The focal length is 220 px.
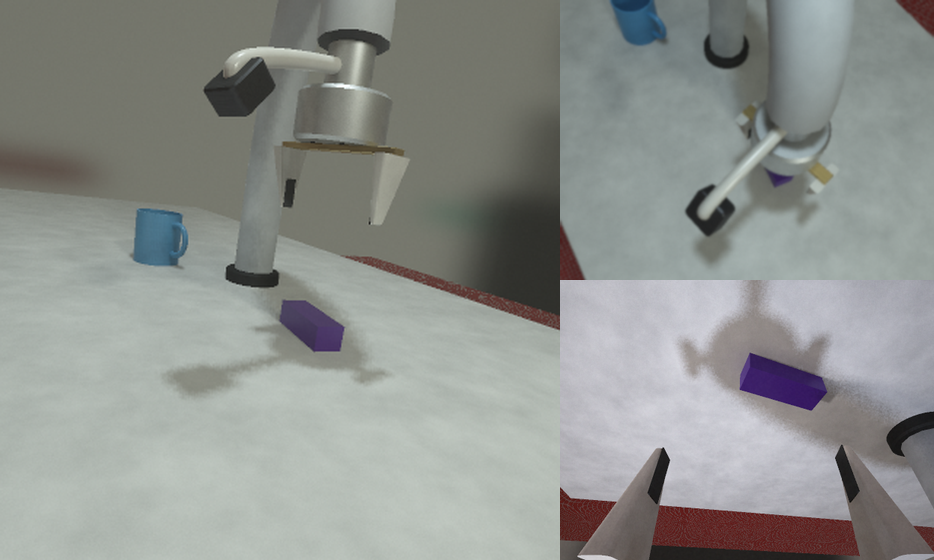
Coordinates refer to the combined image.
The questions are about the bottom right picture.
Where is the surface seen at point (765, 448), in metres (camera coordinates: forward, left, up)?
(0.376, -0.032, -0.050)

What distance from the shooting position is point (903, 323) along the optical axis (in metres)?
0.22

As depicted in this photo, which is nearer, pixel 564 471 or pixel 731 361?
pixel 731 361

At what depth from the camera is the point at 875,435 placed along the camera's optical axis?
34.8cm

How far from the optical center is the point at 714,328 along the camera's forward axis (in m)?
0.22

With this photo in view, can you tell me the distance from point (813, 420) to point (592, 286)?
29.5cm

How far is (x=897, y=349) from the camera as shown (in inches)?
9.34

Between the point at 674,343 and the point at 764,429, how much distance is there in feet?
0.58

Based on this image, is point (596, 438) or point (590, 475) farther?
point (590, 475)

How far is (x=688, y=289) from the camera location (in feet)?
0.64

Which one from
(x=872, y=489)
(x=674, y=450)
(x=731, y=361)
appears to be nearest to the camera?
(x=872, y=489)

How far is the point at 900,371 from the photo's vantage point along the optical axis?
0.848 ft

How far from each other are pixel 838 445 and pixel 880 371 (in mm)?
148

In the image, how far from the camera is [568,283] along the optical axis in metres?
0.19

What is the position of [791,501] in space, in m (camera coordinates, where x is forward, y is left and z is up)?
(0.543, -0.111, -0.204)

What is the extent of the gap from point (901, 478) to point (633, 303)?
0.55m

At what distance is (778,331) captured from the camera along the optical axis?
0.22 m
